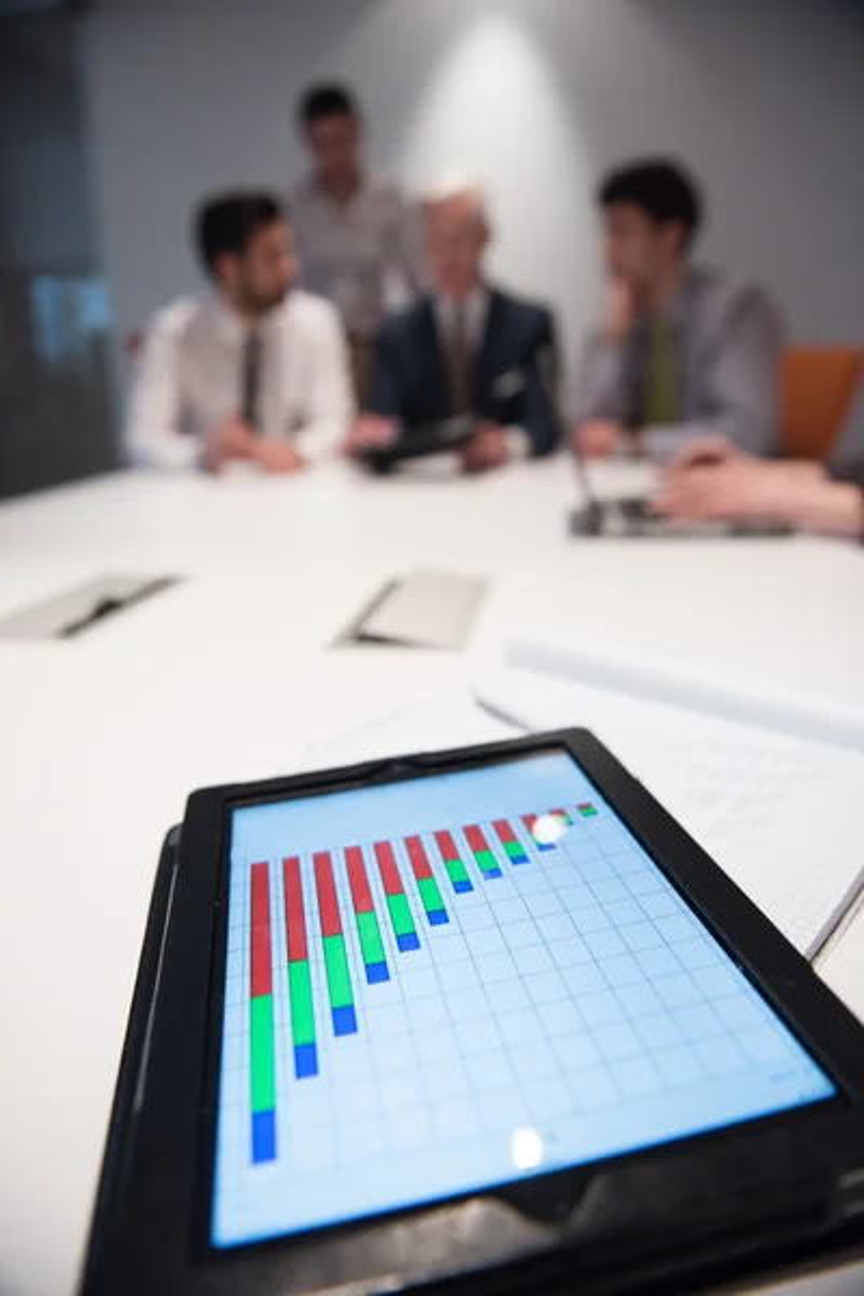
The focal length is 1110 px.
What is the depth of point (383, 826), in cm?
88.8
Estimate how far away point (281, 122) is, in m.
3.539
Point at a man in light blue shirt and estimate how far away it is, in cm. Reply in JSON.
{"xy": [672, 331], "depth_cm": 233.7}
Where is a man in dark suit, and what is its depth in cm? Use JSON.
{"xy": [465, 351], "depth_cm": 250.1}
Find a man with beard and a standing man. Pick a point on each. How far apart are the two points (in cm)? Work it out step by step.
Man with beard: pixel (243, 355), depth ≈ 250.2 cm
Standing man: pixel (348, 225), depth ≈ 332.0 cm
Offset across the image ≈ 62.7 cm
Depth offset = 332.0 − 250.2 = 81.8 cm
Straight-line distance = √(offset across the image² + depth offset²) = √(62.7² + 81.8²) = 103.1 cm
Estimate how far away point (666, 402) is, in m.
2.358
